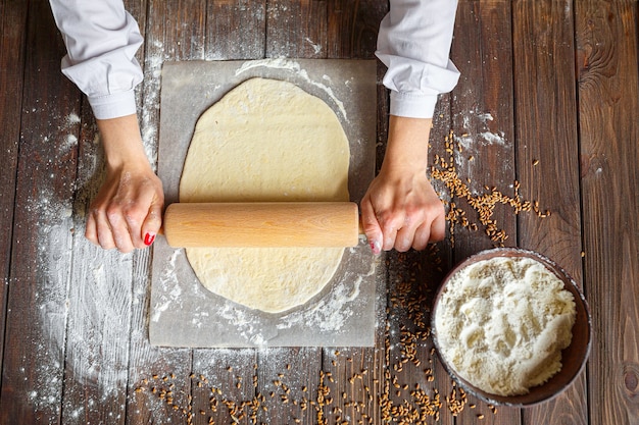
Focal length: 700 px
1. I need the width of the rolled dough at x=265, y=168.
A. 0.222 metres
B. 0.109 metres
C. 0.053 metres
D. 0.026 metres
A
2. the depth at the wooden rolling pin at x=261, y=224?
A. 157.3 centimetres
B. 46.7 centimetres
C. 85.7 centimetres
C
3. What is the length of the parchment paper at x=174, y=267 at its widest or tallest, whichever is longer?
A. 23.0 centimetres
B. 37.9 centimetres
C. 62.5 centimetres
B
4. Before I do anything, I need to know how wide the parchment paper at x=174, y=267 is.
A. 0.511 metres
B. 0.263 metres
B
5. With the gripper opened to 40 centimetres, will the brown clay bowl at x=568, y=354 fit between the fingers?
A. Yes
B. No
A
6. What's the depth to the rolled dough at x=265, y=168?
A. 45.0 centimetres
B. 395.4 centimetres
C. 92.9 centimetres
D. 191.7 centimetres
C
